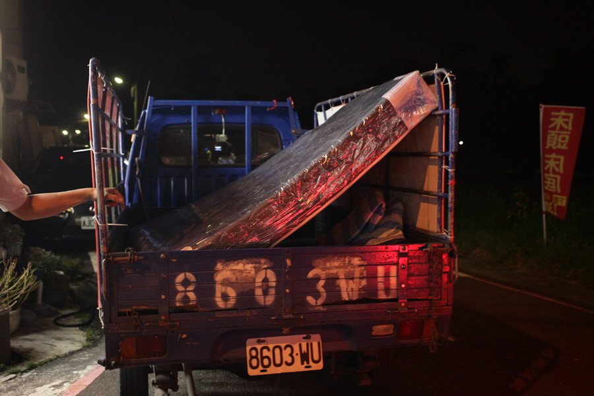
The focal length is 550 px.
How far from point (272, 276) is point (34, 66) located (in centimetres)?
1450

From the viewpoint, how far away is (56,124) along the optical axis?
18703 millimetres

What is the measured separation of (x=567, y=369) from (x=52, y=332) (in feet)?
15.9

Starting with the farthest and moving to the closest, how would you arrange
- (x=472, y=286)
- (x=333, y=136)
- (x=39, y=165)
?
(x=39, y=165)
(x=472, y=286)
(x=333, y=136)

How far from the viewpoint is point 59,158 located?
9750mm

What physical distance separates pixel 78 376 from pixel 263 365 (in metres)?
2.19

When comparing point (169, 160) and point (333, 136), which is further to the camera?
point (169, 160)

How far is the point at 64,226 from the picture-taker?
8734 mm

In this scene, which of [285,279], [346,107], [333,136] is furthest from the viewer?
[346,107]

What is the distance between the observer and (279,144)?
20.3 ft

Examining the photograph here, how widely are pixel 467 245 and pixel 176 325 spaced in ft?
30.3

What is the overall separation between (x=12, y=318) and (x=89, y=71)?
3.39 m

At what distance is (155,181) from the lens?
19.0 feet

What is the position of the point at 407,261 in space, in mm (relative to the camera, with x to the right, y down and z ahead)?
(642, 366, 3211)

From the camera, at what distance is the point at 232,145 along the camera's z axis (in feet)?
20.1

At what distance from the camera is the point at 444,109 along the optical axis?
350 cm

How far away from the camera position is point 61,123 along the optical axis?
19.0m

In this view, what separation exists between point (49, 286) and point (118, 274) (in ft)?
13.0

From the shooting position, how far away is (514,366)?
484 cm

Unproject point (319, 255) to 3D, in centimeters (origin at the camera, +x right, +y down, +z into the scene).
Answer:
(13, 32, 310)

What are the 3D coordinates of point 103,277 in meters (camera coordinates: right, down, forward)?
(-0.99, 0.41, 2.85)

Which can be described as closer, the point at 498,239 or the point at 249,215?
the point at 249,215

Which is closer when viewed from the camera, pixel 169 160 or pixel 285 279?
pixel 285 279
